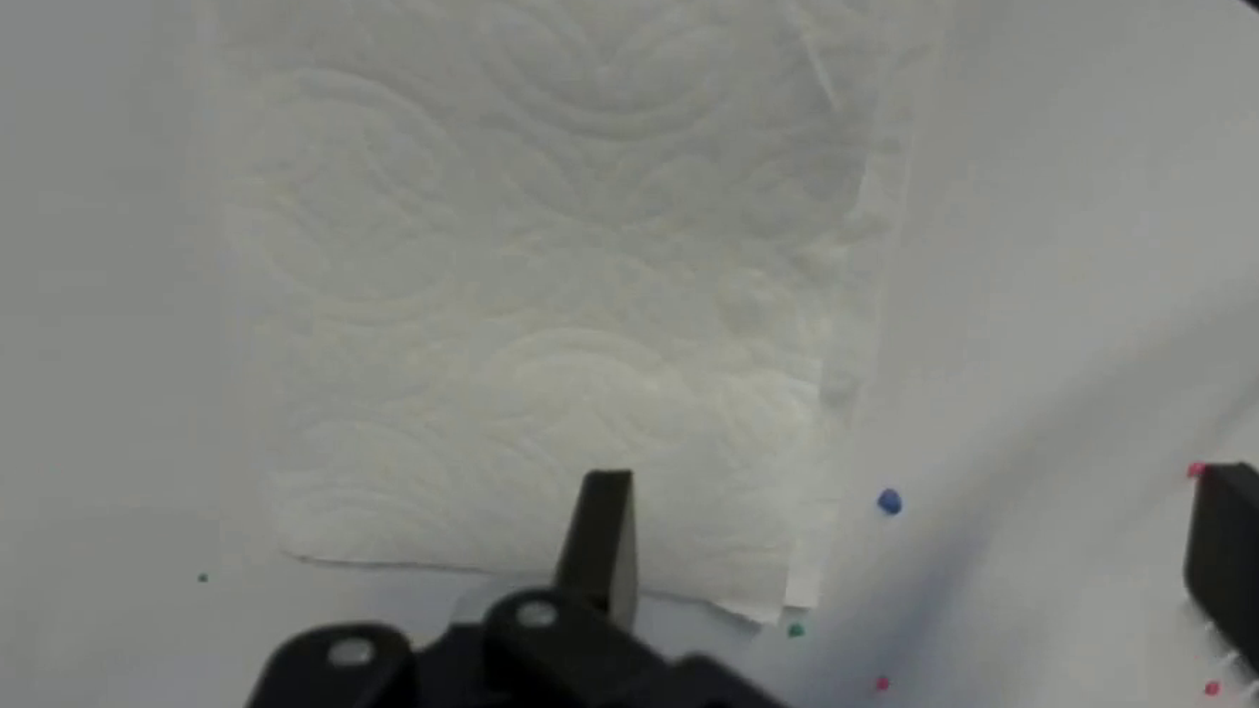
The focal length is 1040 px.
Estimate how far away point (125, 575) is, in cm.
29.1
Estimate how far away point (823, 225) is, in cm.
22.8
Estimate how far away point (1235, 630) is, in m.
0.148
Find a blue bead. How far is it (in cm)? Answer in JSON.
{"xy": [891, 503], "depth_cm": 26.3}
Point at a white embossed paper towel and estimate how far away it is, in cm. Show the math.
Position in the image: (575, 218)
Edges: (231, 244), (878, 244)
Apparent size = 878 - 231 = 647 px
Physical size: about 14.7 cm
Distance from the camera = focal length * physical size / apparent size = 1040 * 14.7 / 647 = 23.6 cm
